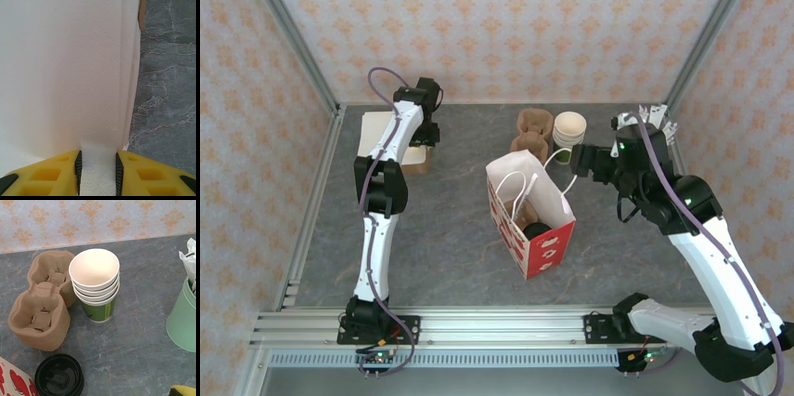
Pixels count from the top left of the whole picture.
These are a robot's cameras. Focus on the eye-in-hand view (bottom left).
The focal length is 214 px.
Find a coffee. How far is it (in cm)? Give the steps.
Location: (60, 378)
Opposite edges: (37, 391), (81, 369)
Apparent size = sqrt((81 - 37)**2 + (391 - 369)**2) = 49 px
Actual size ~ 9.0 cm
Depth = focal length * actual size / apparent size = 214 * 9.0 / 49 = 39.3 cm
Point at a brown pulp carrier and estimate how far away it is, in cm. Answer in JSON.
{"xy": [40, 316], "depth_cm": 45.4}
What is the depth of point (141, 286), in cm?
52.3
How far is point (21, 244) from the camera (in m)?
0.676
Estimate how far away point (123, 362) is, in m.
0.441
